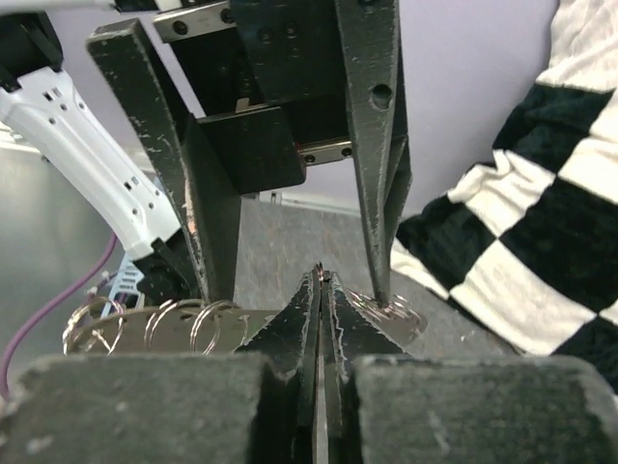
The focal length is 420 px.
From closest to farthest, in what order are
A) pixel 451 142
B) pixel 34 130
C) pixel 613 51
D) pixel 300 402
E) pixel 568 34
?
pixel 300 402, pixel 34 130, pixel 613 51, pixel 568 34, pixel 451 142

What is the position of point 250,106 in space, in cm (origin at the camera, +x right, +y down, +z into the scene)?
(-2.6, -5.7, 19.2)

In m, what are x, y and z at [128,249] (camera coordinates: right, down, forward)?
(-0.189, 0.019, 0.447)

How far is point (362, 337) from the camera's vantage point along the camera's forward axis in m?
0.086

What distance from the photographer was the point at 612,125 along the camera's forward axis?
19.64 inches

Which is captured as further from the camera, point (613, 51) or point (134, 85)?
point (613, 51)

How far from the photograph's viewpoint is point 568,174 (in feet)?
1.736

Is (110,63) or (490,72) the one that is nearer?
(110,63)

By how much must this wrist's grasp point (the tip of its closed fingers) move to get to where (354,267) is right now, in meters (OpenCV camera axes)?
(0.070, 0.040, 0.526)

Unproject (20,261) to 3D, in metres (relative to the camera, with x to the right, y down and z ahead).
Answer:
(-0.379, 0.039, 0.562)

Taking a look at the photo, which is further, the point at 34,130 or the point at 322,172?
the point at 322,172

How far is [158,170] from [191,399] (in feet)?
0.508

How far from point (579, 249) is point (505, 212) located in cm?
10.8

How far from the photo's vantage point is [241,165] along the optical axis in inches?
8.35

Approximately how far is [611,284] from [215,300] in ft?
1.810

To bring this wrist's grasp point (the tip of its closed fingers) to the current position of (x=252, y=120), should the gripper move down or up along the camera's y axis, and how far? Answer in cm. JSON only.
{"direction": "up", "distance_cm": 6.8}

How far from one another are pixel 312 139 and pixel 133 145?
633 mm

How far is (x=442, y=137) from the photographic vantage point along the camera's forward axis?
733 mm

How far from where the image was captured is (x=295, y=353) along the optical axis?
0.255 feet

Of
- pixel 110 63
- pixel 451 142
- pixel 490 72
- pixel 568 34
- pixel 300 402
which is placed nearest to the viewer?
pixel 300 402

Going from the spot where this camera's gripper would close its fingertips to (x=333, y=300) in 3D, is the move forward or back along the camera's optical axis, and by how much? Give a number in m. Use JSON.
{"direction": "back", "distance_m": 0.036}

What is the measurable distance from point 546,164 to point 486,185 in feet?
0.314

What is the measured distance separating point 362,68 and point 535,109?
55.5cm

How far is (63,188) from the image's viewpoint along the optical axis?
0.658 meters

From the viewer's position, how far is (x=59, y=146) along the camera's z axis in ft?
1.322

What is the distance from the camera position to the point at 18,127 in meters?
0.394

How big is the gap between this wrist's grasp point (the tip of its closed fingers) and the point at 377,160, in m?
0.049
